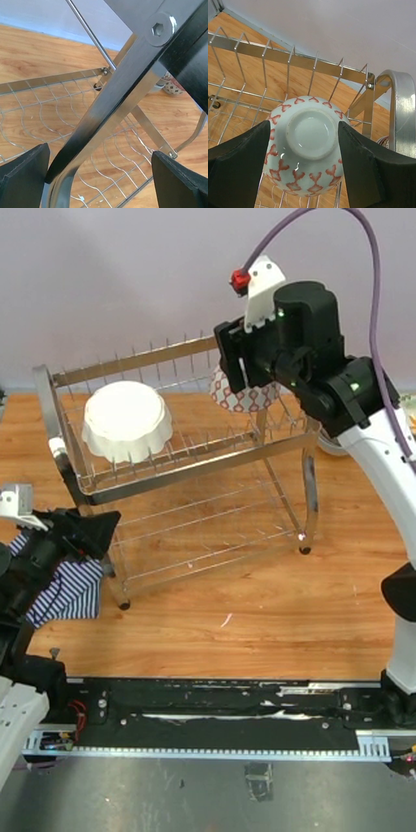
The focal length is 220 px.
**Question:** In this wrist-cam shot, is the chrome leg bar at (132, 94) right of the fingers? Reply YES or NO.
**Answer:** YES

